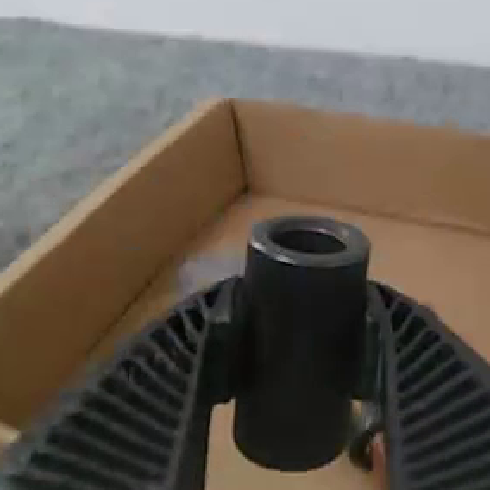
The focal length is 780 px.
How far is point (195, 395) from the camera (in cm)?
9.5
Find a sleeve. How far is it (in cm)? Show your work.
Pixel: (302, 333)
Endpoints: (291, 469), (310, 216)
Apparent size = sqrt((310 - 291)^2 + (469 - 216)^2) = 254 px
Physical size ≈ 3.7 cm
Distance from the camera = focal length * physical size / apparent size = 780 * 3.7 / 254 = 11.4 cm
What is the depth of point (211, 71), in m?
0.396
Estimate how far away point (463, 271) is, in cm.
25.2
